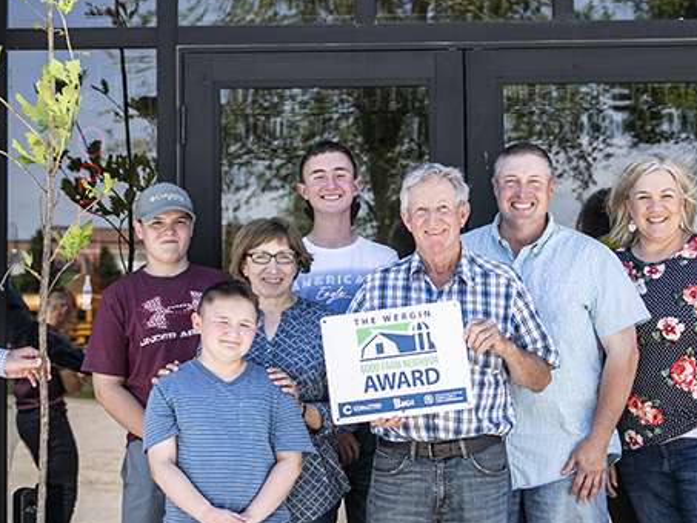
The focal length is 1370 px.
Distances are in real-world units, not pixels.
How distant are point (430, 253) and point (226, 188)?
1.29 meters

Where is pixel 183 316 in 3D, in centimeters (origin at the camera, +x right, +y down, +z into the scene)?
(-58, 19, 482)

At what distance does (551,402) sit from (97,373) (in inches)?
62.2

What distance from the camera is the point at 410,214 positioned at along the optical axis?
439 centimetres

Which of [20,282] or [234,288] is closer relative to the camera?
[234,288]

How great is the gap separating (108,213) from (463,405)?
1846mm

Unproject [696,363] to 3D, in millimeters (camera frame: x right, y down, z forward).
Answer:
(1180, 347, 4675)

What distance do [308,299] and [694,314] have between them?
1.32 meters

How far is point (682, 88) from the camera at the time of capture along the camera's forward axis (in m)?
5.41

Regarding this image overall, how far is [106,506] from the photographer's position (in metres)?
5.28

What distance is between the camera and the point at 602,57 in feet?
17.7

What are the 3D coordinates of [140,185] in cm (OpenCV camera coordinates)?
(-82, -30, 542)

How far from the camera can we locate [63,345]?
17.6 feet

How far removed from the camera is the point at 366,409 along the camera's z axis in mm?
4246

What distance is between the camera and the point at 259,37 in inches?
213

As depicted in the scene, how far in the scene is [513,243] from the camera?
476cm

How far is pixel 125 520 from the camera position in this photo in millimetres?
4927

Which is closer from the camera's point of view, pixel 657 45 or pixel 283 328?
pixel 283 328

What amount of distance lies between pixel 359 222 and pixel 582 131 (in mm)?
953

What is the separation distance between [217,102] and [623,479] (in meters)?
2.12
